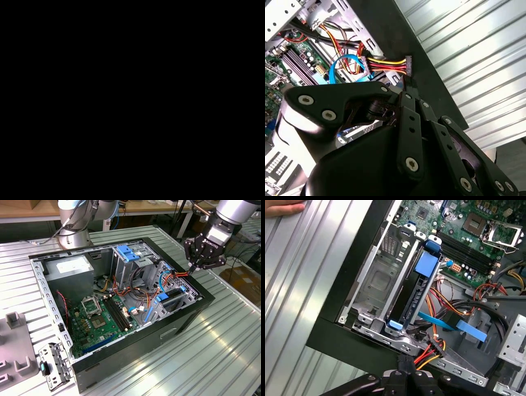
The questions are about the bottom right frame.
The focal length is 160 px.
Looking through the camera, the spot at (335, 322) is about 17.8 centimetres away.
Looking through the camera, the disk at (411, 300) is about 20.1 centimetres away.
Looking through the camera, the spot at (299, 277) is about 34.0 centimetres away.
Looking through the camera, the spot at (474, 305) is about 30.1 centimetres away.
